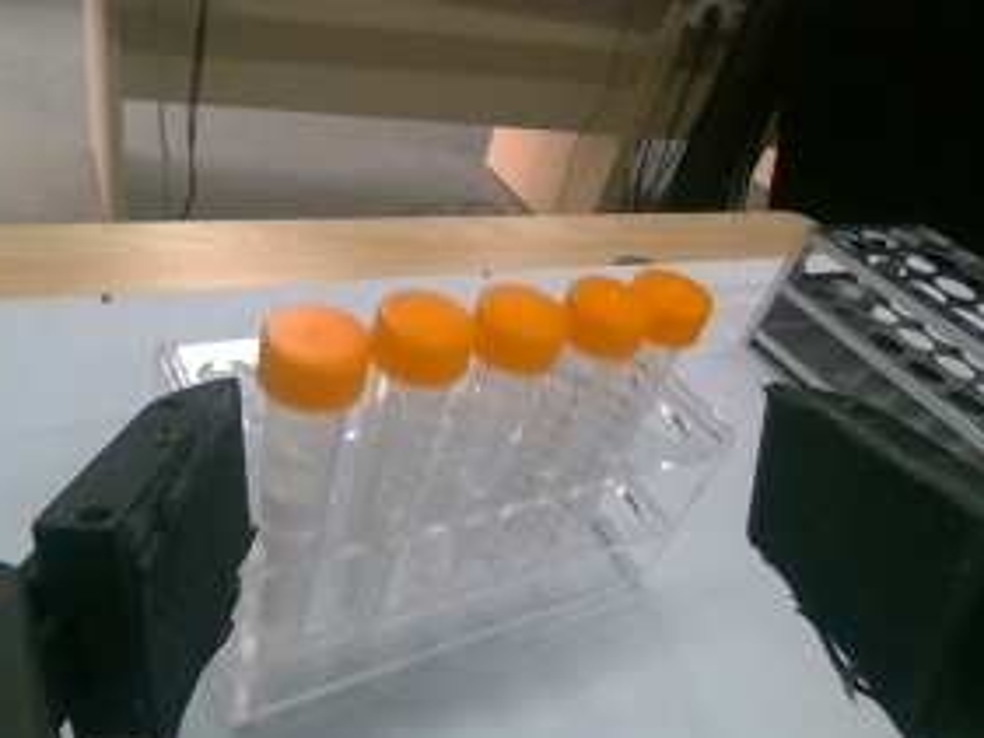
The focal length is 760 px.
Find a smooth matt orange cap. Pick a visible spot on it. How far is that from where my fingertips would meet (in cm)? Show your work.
Where the fingertips would meet: at (490, 433), depth ~ 11.2 cm
Smooth matt orange cap: at (677, 302), depth ~ 18.5 cm
Ahead = object depth - fingertip depth = 18.5 - 11.2 = 7.3 cm
Right of the fingertips ~ 5.2 cm
Down from the fingertips ~ -3.1 cm
Total distance = sqrt(ahead**2 + right**2 + down**2) = sqrt(7.3**2 + 5.2**2 + (-3.1)**2) = 9.5 cm
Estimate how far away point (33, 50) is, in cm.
234.1
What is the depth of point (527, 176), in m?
2.151
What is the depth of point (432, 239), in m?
0.488
